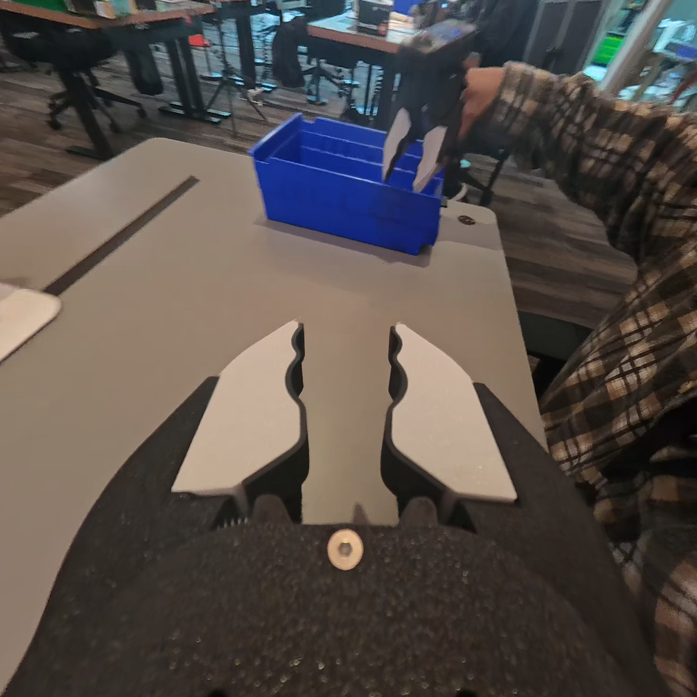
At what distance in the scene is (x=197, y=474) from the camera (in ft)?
0.211

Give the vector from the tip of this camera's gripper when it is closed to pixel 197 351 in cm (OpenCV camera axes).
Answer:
(-16.7, 1.3, 18.2)

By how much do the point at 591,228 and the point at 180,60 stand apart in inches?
138.67

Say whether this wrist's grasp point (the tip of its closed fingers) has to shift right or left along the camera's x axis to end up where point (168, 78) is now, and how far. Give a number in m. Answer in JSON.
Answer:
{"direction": "left", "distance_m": 1.953}

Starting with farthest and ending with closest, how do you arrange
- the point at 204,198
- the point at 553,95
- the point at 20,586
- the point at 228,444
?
the point at 204,198 > the point at 553,95 > the point at 20,586 > the point at 228,444

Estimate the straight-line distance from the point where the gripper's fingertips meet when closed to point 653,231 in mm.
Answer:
458

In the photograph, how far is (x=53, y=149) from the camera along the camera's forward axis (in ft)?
6.620

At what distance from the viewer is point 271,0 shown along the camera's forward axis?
2.980m

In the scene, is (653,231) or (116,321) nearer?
(116,321)

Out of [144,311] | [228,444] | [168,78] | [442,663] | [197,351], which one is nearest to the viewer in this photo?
[442,663]

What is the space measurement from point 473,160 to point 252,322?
325.2cm

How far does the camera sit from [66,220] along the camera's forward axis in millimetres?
433

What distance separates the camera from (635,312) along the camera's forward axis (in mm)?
334

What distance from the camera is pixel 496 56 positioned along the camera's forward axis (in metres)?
1.268

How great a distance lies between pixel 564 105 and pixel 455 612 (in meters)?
0.548

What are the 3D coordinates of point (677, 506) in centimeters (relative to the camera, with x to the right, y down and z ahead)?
(25.6, 12.3, 22.8)

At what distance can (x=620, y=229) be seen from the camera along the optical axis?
401 millimetres

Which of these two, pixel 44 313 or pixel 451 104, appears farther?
pixel 451 104

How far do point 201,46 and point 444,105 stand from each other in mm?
5347

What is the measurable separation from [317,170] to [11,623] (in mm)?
508

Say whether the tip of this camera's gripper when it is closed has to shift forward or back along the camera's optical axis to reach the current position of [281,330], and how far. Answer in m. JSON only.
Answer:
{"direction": "back", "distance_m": 0.027}

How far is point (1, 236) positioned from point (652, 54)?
4456mm

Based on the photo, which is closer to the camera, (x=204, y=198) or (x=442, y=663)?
(x=442, y=663)

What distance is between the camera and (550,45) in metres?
1.176

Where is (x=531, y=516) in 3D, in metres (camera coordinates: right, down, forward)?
(0.037, 0.034, 0.058)

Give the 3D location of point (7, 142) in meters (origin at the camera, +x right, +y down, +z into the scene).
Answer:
(-2.339, -1.413, 2.006)

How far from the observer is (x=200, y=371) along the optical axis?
31.1cm
